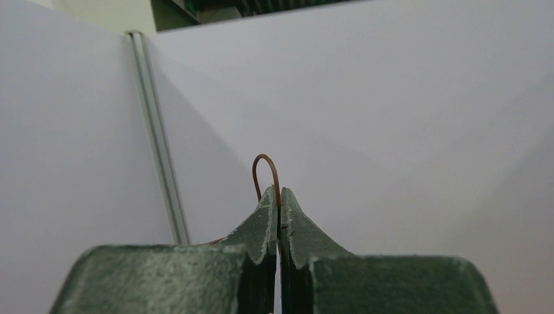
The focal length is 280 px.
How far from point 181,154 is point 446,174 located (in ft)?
2.090

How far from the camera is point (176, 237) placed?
2.281 ft

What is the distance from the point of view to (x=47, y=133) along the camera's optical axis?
420 mm

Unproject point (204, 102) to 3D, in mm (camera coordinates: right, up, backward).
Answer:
(-183, 135, -664)

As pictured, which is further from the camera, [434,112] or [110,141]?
[434,112]

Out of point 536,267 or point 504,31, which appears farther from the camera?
point 536,267

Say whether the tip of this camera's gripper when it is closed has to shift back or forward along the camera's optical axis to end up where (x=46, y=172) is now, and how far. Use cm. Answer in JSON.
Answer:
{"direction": "forward", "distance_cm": 25.8}

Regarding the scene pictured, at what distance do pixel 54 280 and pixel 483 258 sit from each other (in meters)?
0.882

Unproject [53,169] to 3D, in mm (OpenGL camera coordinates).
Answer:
(-342, -14, -417)

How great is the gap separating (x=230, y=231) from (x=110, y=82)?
43.0 centimetres

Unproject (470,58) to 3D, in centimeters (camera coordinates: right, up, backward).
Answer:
(41.1, 22.1, -61.0)

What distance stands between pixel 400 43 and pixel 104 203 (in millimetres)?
675

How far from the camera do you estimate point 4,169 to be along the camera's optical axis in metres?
0.357

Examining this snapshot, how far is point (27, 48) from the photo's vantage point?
41.3 centimetres

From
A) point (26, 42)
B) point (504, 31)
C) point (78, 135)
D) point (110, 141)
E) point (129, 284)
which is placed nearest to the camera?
point (129, 284)

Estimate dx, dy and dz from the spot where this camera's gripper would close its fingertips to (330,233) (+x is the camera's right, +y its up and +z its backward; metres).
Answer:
(0.122, -0.169, -0.559)

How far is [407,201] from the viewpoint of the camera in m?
0.682

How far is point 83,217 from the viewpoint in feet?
1.474

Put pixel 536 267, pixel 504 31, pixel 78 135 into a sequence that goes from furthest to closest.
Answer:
pixel 536 267, pixel 504 31, pixel 78 135

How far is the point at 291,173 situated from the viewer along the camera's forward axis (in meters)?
0.685

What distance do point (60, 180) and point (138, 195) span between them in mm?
174

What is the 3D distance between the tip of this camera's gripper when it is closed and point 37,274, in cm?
40.5

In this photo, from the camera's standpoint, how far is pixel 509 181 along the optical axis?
0.659m

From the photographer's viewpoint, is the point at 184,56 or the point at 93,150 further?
the point at 184,56

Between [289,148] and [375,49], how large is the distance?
293 mm

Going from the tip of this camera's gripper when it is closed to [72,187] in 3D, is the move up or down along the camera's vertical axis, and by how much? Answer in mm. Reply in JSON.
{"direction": "down", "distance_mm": 26}

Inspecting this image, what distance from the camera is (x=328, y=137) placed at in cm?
66.3
